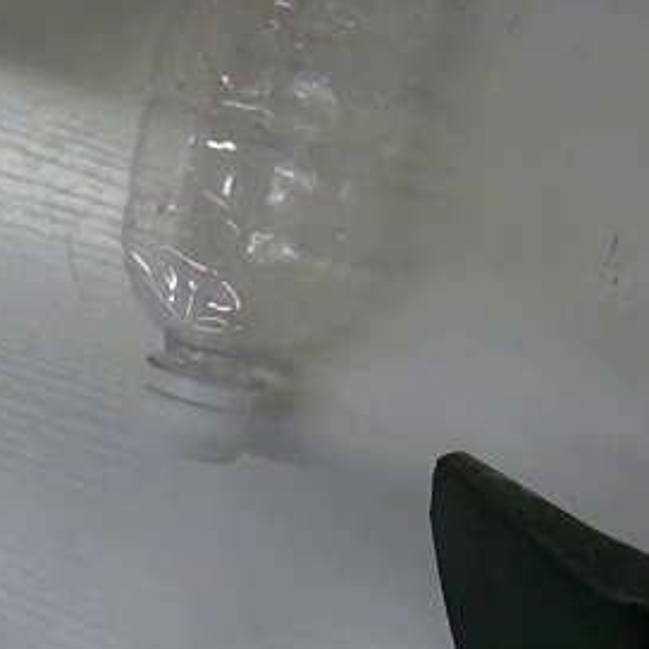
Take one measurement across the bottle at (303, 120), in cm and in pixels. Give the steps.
Actual span ≈ 7.2 cm
Edges: (153, 89), (389, 138)
Apparent span = √((389 − 153)² + (138 − 89)²) = 241 px
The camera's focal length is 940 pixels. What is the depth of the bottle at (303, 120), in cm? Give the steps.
Depth = focal length × actual span ÷ apparent span = 940 × 7.2 ÷ 241 = 28.1 cm
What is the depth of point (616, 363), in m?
0.265
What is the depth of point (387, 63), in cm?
27.0
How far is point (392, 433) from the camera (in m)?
0.277
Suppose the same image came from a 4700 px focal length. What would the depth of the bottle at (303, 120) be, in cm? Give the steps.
Depth = focal length × actual span ÷ apparent span = 4700 × 7.2 ÷ 241 = 140.4 cm
